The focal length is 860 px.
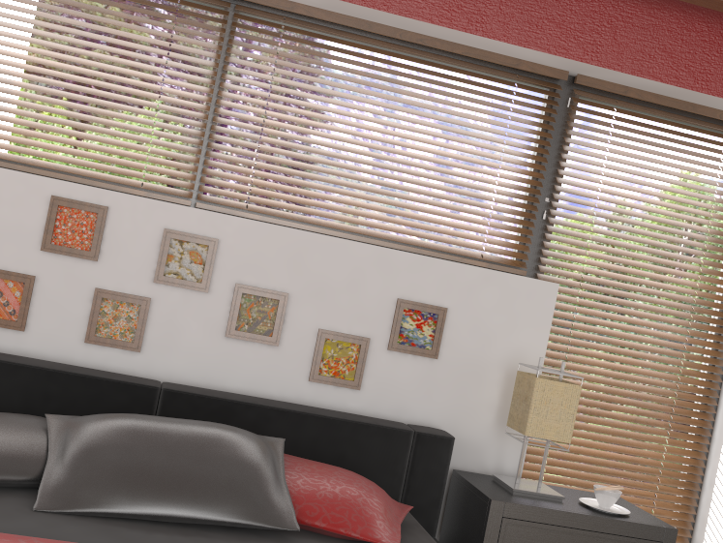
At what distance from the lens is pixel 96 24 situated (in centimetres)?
333

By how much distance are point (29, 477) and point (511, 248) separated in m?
2.16

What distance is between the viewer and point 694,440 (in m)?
3.87

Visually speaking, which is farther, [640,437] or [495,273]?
[640,437]

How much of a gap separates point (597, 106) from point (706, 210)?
715mm

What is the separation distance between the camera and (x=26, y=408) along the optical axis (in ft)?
9.23

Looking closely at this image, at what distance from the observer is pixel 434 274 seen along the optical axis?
3306 mm

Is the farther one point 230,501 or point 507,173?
point 507,173

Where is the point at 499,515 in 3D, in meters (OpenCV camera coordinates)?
(0.46, 0.82, 2.92)

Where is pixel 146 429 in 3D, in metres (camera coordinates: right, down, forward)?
(-0.61, 0.45, 2.42)

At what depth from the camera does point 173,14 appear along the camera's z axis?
3.39m

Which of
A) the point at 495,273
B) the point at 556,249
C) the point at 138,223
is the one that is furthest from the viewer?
the point at 556,249

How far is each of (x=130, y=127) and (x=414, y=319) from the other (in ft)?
4.38

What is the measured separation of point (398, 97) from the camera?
11.7ft

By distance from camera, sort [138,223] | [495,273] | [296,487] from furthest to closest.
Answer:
[495,273] → [138,223] → [296,487]

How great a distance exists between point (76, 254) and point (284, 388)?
35.4 inches

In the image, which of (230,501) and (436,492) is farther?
(436,492)

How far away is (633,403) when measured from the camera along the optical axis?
3815 millimetres

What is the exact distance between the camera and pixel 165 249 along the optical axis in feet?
10.1

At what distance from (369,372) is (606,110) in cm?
160

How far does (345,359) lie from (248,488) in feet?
3.07

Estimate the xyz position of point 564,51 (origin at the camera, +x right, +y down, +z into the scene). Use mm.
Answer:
(816, -884, 3504)

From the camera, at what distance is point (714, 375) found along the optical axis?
3.91 m
